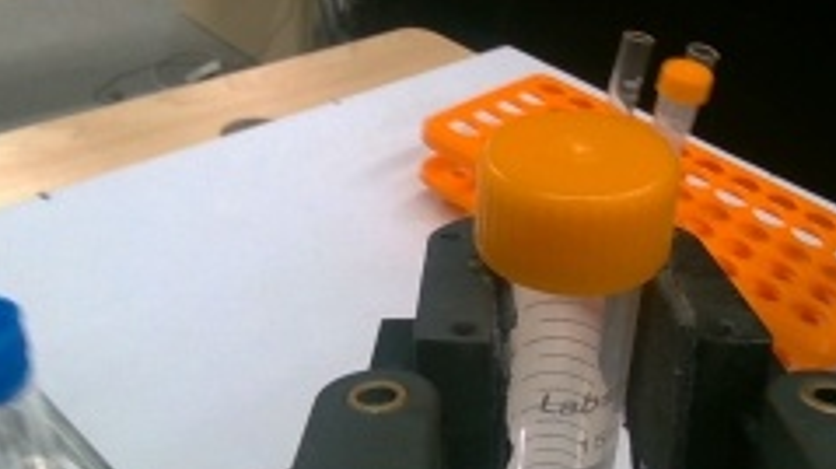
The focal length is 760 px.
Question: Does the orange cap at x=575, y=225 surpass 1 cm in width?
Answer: Yep

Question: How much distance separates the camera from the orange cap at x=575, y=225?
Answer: 3.3 in

